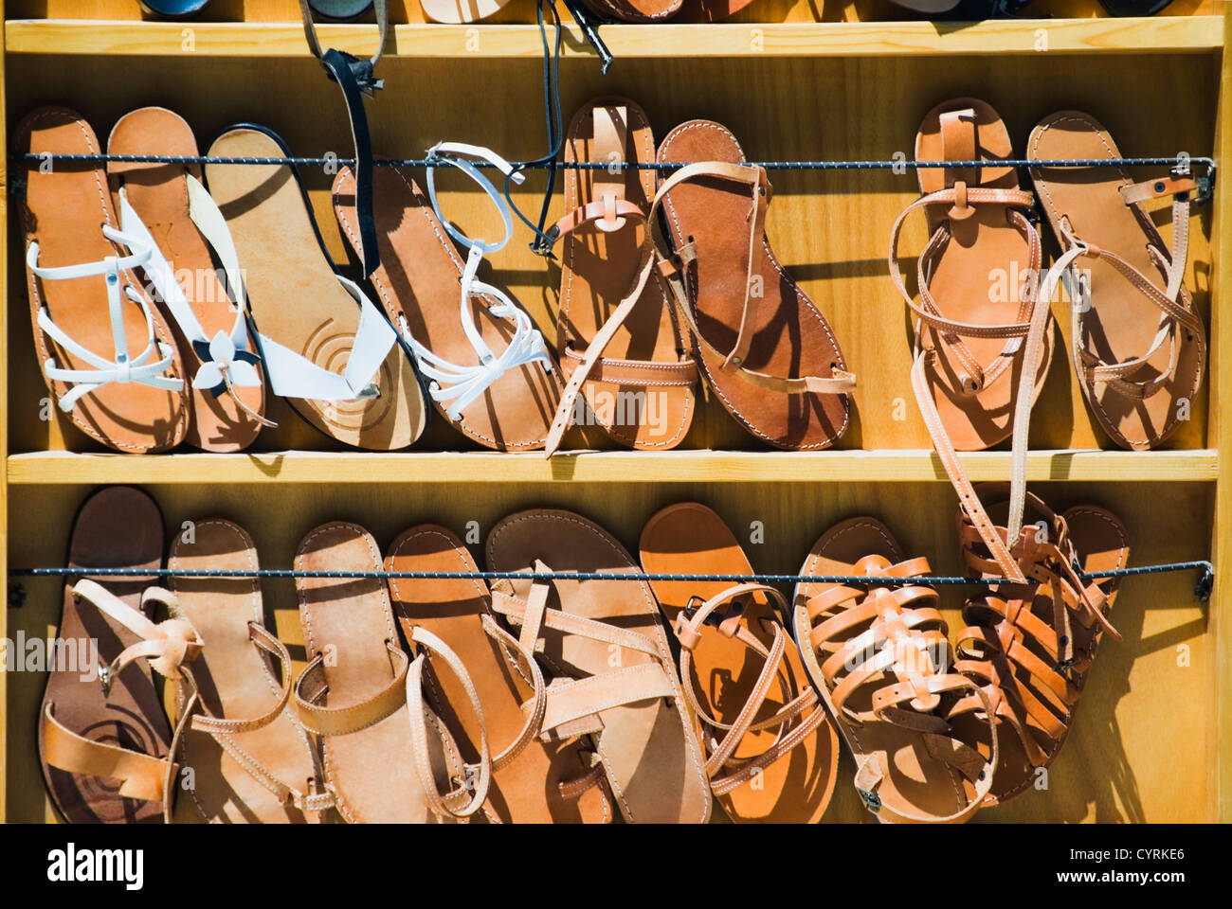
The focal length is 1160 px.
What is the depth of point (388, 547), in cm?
86.0
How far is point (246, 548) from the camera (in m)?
0.851
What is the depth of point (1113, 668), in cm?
87.7
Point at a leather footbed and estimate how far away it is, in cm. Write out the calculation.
Location: (184, 258)
Edges: (139, 110), (235, 450)
Apparent span = sqrt((235 - 139)^2 + (450 - 110)^2) = 353 px
Actual span ≈ 25.1 cm
Depth = focal length * actual span / apparent span = 1160 * 25.1 / 353 = 82.5 cm
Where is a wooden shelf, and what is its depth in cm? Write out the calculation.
Location: (633, 33)
Edges: (12, 42), (1220, 33)
Apparent span = sqrt((1220 - 12)^2 + (42 - 33)^2) = 1208 px
Actual span ≈ 83.7 cm
Depth = focal length * actual span / apparent span = 1160 * 83.7 / 1208 = 80.4 cm
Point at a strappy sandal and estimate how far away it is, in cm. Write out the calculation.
Location: (968, 323)
Edges: (964, 101), (1005, 574)
Apparent span = sqrt((1005 - 964)^2 + (574 - 101)^2) = 475 px
Actual span ≈ 34.5 cm
Depth = focal length * actual span / apparent span = 1160 * 34.5 / 475 = 84.3 cm
